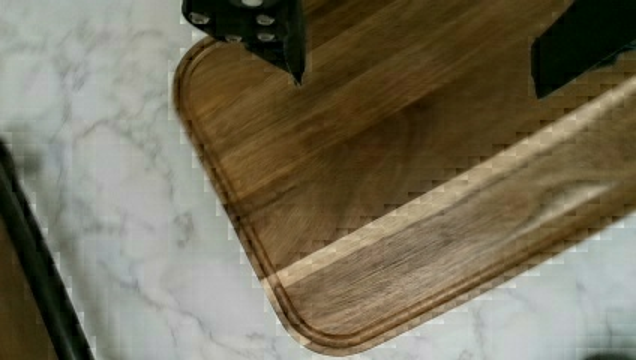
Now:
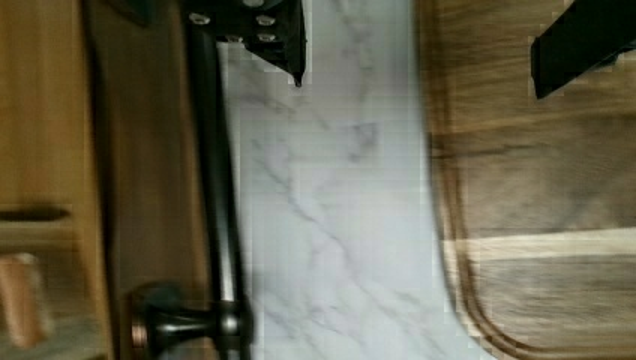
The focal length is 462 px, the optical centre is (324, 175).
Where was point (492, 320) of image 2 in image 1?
[314, 326]
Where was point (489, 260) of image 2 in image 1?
[296, 281]
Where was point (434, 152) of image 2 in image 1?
[232, 217]
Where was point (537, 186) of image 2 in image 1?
[309, 213]
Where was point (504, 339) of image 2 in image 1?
[327, 337]
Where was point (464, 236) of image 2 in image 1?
[274, 270]
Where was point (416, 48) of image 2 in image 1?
[197, 147]
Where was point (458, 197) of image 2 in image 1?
[260, 243]
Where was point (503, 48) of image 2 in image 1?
[251, 126]
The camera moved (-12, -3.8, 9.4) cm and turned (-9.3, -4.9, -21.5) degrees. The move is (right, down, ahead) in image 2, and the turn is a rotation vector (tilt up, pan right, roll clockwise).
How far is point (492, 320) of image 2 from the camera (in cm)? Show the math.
Match in image 1: (314, 326)
Lens distortion: small
Corrected for the turn = (314, 326) rotated by (9.3, 4.9, 21.5) degrees = (313, 242)
Disparity in x = 313 − 492 = -179 px
Pixels from centre = 313 − 324 = -11 px
Depth = (focal length × move right − pixels from centre × move ahead) / disparity = (462 × (-12) − (-11) × 9.4) / (-179) = (-5544 − (-103.4)) / (-179) = -5440.6 / (-179) = 30.4 cm
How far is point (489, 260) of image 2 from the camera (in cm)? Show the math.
Match in image 1: (296, 281)
Lens distortion: small
Corrected for the turn = (296, 281) rotated by (9.3, 4.9, 21.5) degrees = (313, 196)
Disparity in x = 313 − 489 = -176 px
Pixels from centre = 313 − 324 = -11 px
Depth = (focal length × move right − pixels from centre × move ahead) / disparity = (462 × (-12) − (-11) × 9.4) / (-176) = (-5544 − (-103.4)) / (-176) = -5440.6 / (-176) = 30.9 cm
